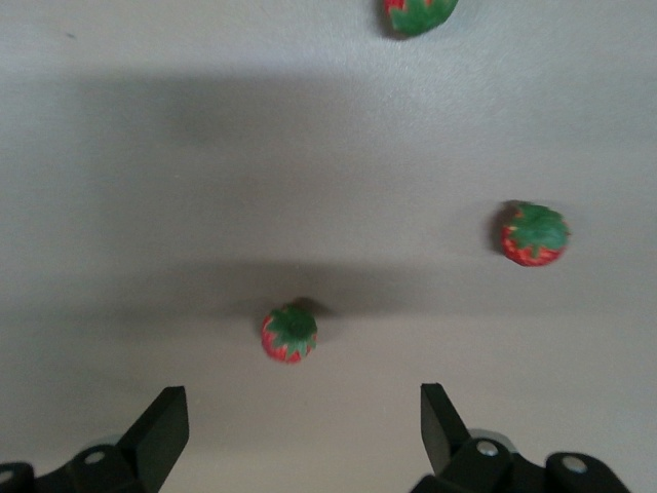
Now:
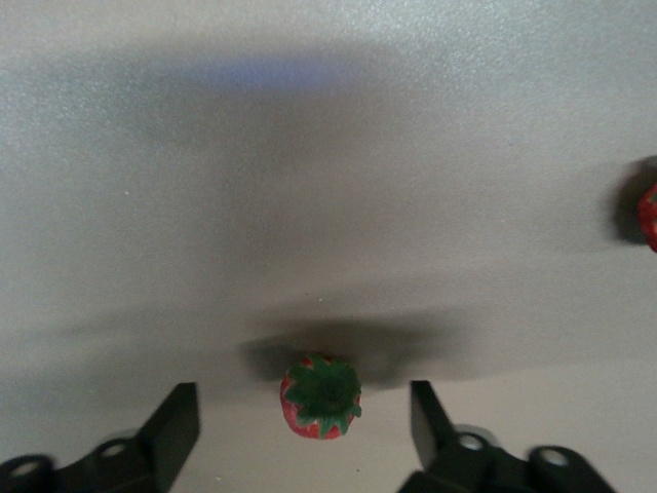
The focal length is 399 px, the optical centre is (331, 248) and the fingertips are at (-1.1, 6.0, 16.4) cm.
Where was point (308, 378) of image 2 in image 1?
[282, 319]
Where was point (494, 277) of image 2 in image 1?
[414, 266]
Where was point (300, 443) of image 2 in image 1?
[271, 366]
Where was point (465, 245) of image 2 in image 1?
[397, 242]
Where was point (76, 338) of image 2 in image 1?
[110, 282]
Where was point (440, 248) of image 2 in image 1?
[381, 241]
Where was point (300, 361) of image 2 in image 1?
[277, 307]
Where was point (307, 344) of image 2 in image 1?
[283, 298]
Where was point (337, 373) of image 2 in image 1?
[302, 319]
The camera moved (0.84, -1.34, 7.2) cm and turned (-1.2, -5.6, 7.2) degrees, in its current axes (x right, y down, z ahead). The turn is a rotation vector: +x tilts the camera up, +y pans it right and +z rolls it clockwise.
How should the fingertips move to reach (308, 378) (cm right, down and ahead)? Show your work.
Match in image 1: (282, 319)
Lens distortion: small
With the camera's turn undone = (282, 319) rotated by (1.2, 5.6, -7.2) degrees = (330, 313)
Shift in y = 313 - 378 = -65 px
Pixels from centre = 313 - 248 = 65 px
Depth = (focal length * move down - pixels from centre * move ahead) / shift = (399 * (-1.34) - 65 * 7.2) / (-65) = (-534.66 - 468) / (-65) = -1002.66 / (-65) = 15.4 cm
Right of the camera = (x - centre x) * depth / focal length = (308 - 331) * 15.4 / 399 = -0.9 cm
Down from the camera = (y - centre y) * depth / focal length = (378 - 248) * 15.4 / 399 = 5.0 cm
From the fingertips = (right, down, depth) - fingertips = (-0.9, 5.0, 15.4) - (-1.1, 6.0, 16.4) = (0.2, -1.0, -1.0) cm
Between the fingers? maybe
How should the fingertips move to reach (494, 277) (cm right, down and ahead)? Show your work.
Match in image 1: (414, 266)
Lens distortion: small
With the camera's turn undone = (414, 266) rotated by (1.2, 5.6, -7.2) degrees = (457, 245)
Shift in x = 457 - 494 = -37 px
Pixels from centre = 457 - 331 = 126 px
Depth = (focal length * move right - pixels from centre * move ahead) / shift = (399 * 0.84 - 126 * 7.2) / (-37) = (335.16 - 907.2) / (-37) = -572.04 / (-37) = 15.5 cm
Right of the camera = (x - centre x) * depth / focal length = (494 - 331) * 15.5 / 399 = 6.3 cm
Down from the camera = (y - centre y) * depth / focal length = (277 - 248) * 15.5 / 399 = 1.1 cm
From the fingertips = (right, down, depth) - fingertips = (6.3, 1.1, 15.5) - (-1.1, 6.0, 16.4) = (7.4, -4.9, -0.9) cm
Between the fingers? no
